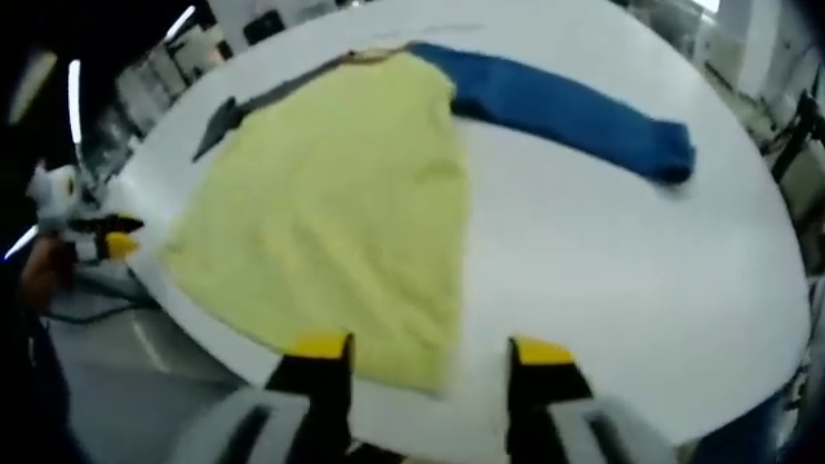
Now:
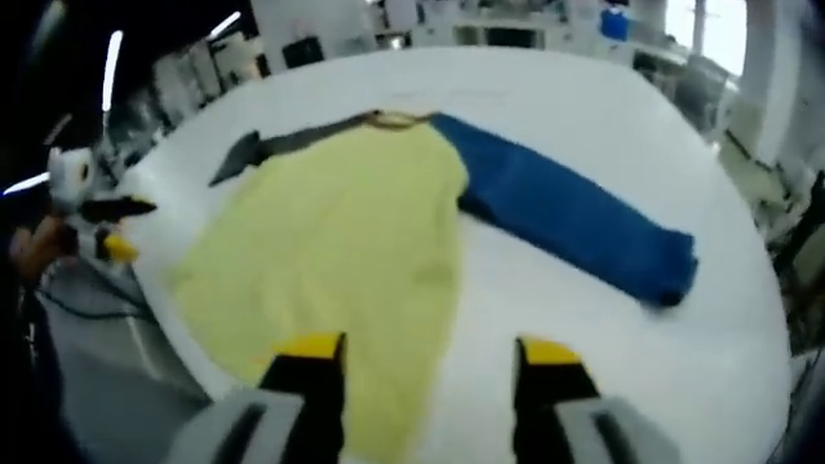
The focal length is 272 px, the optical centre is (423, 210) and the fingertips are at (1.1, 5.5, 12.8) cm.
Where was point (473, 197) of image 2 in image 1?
[464, 102]
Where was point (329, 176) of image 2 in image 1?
[314, 112]
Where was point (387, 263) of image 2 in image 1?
[388, 171]
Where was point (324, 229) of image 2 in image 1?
[317, 158]
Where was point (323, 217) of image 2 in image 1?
[314, 148]
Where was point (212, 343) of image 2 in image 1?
[217, 304]
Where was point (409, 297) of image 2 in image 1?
[417, 198]
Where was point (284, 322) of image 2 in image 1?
[289, 259]
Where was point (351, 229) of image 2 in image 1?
[345, 151]
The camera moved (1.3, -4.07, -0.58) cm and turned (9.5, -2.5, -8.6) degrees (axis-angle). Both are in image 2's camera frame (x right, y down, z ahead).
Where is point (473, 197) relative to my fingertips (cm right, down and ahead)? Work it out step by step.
In image 1: (464, 102)
Lens distortion: too large to triangulate
Depth by eye ≈ 26.2 cm
Right of the camera = (x − centre x) × depth ÷ focal length = (473 − 423) × 26.2 ÷ 272 = 4.8 cm
Down from the camera = (y − centre y) × depth ÷ focal length = (197 − 210) × 26.2 ÷ 272 = -1.3 cm
Offset = (right, down, depth) − fingertips = (4.8, -1.3, 26.2) − (1.1, 5.5, 12.8) = (3.7, -6.8, 13.4) cm
Between the fingers? no
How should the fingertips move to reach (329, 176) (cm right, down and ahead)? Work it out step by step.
In image 1: (314, 112)
Lens distortion: too large to triangulate
Depth by eye ≈ 31.7 cm
Right of the camera ≈ -11.4 cm
Down from the camera ≈ -4.1 cm
Offset = (right, down, depth) − fingertips = (-11.4, -4.1, 31.7) − (1.1, 5.5, 12.8) = (-12.5, -9.6, 18.9) cm
Between the fingers? no
